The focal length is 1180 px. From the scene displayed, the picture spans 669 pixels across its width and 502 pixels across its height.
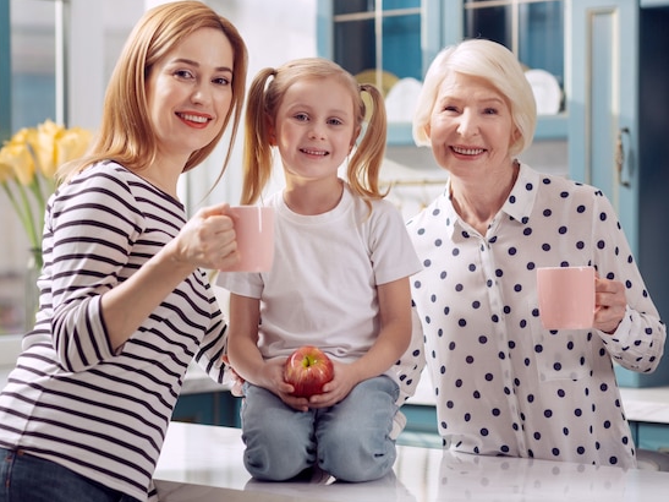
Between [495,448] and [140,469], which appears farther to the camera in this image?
[495,448]

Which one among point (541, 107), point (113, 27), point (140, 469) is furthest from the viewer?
point (113, 27)

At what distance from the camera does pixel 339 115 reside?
5.76ft

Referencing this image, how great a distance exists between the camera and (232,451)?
1914mm

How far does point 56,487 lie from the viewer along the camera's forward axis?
1477 mm

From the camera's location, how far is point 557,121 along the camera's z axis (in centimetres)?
335

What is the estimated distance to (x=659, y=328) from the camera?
2.03m

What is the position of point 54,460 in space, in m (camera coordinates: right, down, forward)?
(-0.35, 0.26, 1.48)

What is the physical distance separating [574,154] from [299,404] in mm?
1829

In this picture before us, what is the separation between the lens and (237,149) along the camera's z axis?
4.35 m

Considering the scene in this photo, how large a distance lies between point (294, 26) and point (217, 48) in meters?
2.64

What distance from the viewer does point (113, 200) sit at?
4.91ft

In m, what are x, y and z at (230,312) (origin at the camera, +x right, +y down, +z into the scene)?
(-0.16, 0.09, 1.77)

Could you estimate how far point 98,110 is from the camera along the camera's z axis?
4.04 metres

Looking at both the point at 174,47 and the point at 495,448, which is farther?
the point at 495,448

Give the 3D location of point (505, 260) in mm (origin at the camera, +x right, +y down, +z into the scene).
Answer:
(305, 16, 2100)

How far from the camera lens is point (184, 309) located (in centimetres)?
158

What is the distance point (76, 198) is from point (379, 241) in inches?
19.3

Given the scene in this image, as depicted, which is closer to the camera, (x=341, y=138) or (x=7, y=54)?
(x=341, y=138)

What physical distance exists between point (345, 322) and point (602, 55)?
176cm

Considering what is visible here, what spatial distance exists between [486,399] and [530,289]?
213mm

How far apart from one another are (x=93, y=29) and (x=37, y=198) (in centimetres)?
67

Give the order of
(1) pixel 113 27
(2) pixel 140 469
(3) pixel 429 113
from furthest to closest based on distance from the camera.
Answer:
(1) pixel 113 27
(3) pixel 429 113
(2) pixel 140 469
